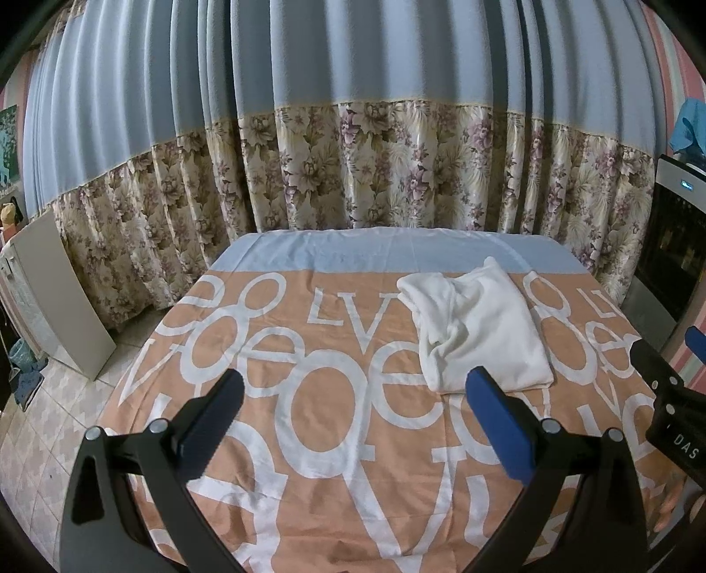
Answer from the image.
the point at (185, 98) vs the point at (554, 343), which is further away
point at (185, 98)
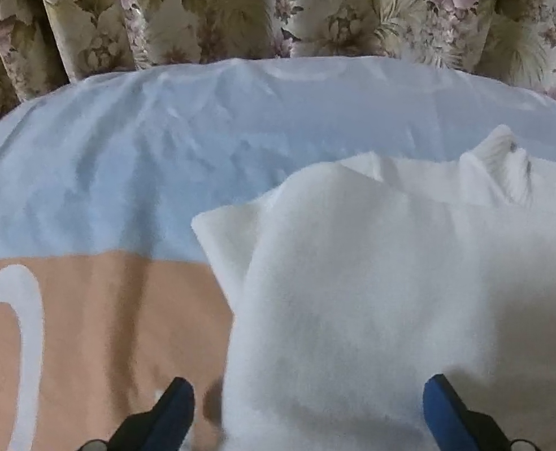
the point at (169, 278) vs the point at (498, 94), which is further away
point at (498, 94)
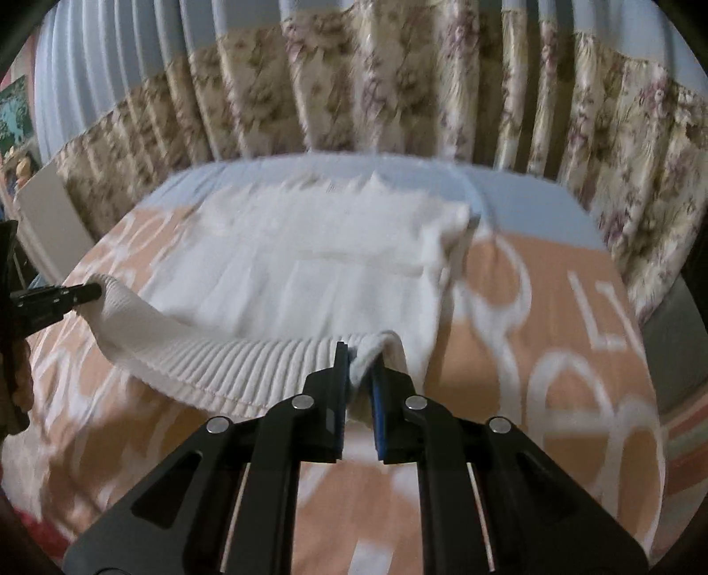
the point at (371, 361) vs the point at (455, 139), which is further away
point at (455, 139)
